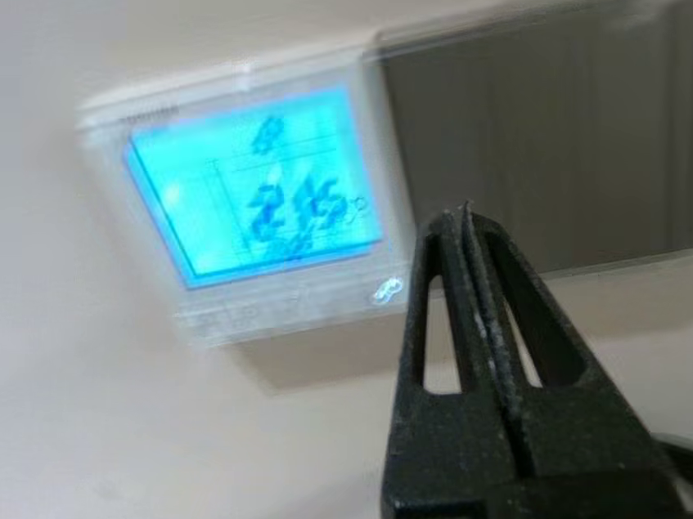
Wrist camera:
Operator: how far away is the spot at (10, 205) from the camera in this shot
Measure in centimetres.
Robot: About 18.9cm.
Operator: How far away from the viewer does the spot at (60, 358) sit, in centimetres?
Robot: About 22.2cm.
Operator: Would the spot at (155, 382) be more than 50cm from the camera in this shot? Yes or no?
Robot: No.
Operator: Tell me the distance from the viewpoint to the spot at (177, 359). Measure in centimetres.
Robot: About 22.1cm.
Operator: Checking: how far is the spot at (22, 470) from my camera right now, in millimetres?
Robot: About 257mm.
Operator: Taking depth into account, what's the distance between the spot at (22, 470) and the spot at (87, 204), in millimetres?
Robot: About 150mm.
